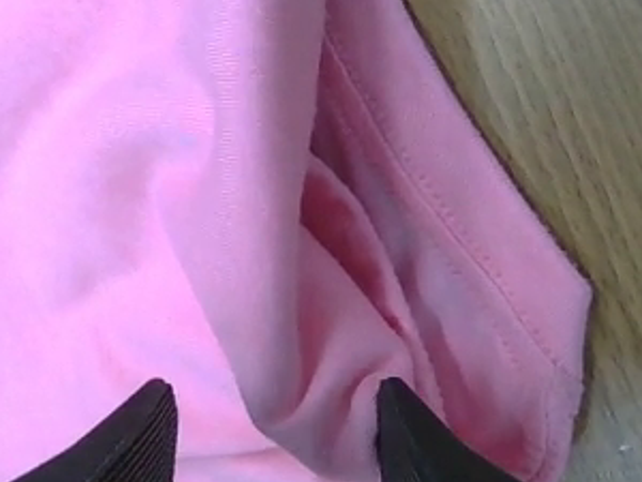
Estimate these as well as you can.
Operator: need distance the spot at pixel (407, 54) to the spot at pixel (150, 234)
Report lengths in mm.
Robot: 61 millimetres
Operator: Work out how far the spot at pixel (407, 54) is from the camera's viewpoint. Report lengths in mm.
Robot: 157 millimetres
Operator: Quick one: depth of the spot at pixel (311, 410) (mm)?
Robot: 152 millimetres
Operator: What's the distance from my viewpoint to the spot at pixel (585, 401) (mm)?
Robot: 160 millimetres
